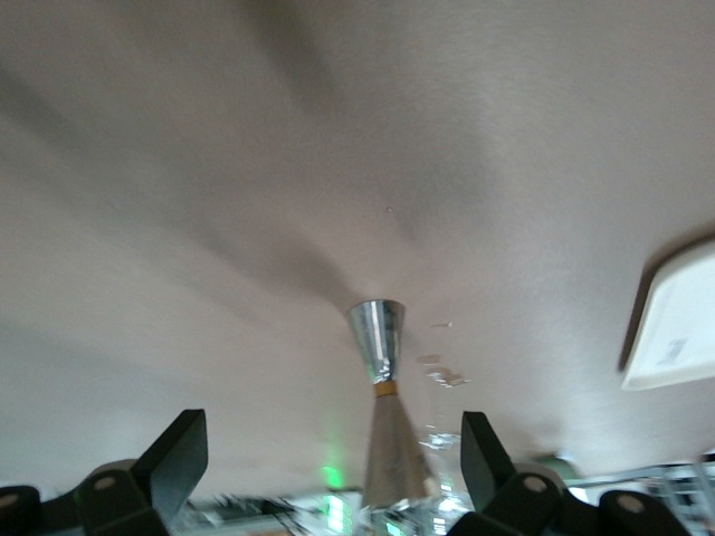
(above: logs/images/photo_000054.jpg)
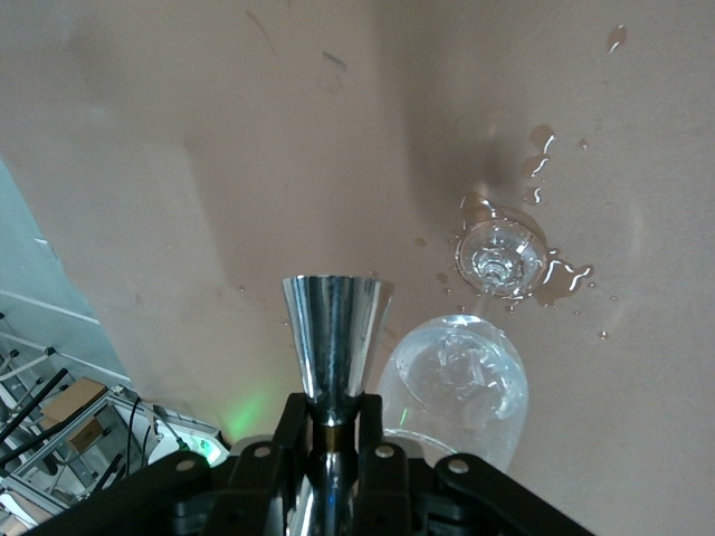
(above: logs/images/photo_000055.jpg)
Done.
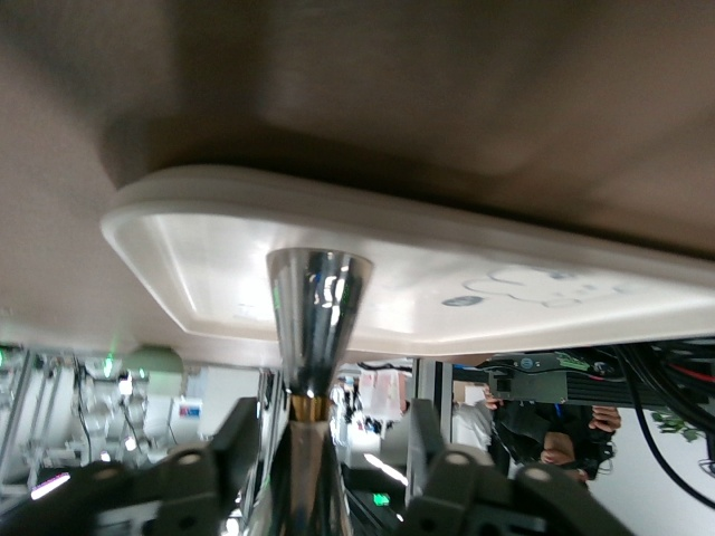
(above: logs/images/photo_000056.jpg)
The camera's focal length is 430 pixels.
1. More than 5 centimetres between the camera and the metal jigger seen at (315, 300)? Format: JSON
{"estimate": true}
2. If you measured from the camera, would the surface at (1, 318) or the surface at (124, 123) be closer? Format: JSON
{"estimate": "surface at (124, 123)"}
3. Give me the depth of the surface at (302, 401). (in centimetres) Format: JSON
{"estimate_cm": 13.7}
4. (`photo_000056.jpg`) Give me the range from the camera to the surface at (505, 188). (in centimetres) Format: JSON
{"estimate_cm": 10.2}
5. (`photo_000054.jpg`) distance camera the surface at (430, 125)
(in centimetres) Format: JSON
{"estimate_cm": 16.1}
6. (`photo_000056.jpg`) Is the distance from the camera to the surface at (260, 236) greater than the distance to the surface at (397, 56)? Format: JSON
{"estimate": true}
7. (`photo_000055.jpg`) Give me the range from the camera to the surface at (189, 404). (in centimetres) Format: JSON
{"estimate_cm": 73.0}
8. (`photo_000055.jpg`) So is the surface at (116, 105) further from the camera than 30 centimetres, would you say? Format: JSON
{"estimate": true}
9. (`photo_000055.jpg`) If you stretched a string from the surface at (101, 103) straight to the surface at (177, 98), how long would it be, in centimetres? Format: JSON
{"estimate_cm": 10.6}
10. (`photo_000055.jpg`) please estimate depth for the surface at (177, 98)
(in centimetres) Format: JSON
{"estimate_cm": 38.4}
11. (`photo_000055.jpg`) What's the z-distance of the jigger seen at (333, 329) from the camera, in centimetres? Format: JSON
{"estimate_cm": 14.3}
